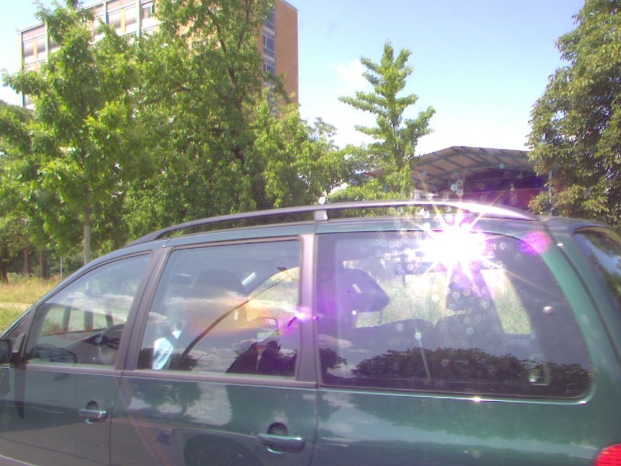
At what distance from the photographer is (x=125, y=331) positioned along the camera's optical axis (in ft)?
8.30

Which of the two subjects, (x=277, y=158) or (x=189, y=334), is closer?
(x=189, y=334)

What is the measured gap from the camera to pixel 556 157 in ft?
48.4

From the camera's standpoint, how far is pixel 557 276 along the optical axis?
59.7 inches

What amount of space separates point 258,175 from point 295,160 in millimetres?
2211

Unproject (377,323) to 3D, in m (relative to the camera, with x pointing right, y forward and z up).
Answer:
(0.26, 2.14, -0.34)

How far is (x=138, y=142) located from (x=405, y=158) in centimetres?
949

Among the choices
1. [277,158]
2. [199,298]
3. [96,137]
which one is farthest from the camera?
[277,158]

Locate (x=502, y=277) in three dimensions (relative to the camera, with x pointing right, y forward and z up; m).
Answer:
(0.58, 1.59, -0.13)

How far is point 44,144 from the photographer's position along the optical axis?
8.56m

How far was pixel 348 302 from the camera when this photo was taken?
6.50 ft

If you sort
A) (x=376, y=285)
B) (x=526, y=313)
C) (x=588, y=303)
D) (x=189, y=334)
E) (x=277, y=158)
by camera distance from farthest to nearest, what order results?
(x=277, y=158) → (x=189, y=334) → (x=376, y=285) → (x=526, y=313) → (x=588, y=303)

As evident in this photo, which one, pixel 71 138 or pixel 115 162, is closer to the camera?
pixel 71 138

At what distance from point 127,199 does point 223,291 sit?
67.3 ft

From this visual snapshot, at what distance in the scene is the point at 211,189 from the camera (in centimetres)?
2234

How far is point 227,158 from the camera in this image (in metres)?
24.0

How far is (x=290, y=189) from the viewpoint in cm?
2333

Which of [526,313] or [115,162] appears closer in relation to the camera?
[526,313]

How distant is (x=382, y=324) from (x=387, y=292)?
1.59 ft

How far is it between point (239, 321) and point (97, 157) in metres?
6.76

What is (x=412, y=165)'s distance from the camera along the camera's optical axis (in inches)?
675

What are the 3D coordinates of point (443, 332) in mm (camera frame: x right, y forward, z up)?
(645, 2568, -460)

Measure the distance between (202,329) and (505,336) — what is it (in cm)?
165
